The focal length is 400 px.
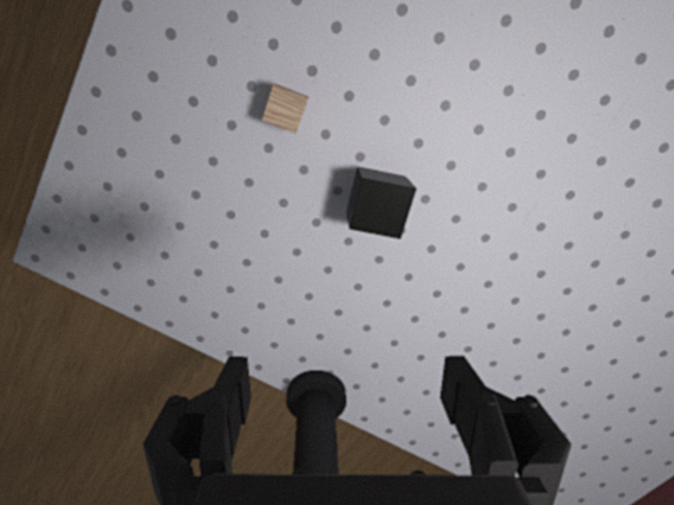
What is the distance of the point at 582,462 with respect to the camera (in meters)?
0.677

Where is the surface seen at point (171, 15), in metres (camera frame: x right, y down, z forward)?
(-0.167, -0.239, 0.390)

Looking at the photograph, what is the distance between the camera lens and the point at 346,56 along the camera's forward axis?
0.414m

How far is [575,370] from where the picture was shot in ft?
1.959

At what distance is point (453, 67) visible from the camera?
0.424 metres

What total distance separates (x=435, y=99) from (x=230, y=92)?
0.726ft

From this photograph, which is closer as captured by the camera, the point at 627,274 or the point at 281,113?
the point at 281,113

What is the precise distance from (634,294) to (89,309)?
1.399 meters

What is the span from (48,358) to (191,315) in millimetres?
1167

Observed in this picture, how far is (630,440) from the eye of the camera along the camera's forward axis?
65.9cm

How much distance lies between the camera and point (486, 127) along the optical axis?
17.74 inches

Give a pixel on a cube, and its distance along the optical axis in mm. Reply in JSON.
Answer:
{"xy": [379, 202], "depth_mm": 419}

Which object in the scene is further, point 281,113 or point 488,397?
point 281,113

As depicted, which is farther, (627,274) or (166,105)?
(627,274)

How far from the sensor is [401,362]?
1.900 ft

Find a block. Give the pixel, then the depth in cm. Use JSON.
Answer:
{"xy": [284, 107], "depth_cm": 39.9}

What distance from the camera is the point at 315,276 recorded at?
0.517 meters

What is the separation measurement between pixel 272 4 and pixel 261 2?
0.037ft

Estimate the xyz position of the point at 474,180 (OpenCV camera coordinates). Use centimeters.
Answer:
(15.8, -8.5, 47.4)
